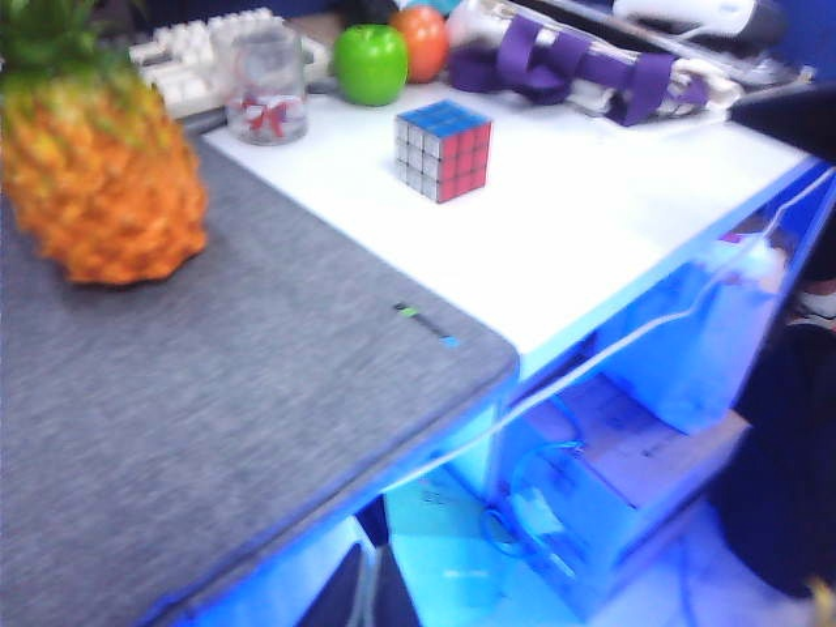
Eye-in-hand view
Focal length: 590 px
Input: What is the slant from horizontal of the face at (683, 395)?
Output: 89°
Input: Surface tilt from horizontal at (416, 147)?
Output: 89°
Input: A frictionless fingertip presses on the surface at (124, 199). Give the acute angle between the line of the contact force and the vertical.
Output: 81°
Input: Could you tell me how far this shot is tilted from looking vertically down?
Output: 50°
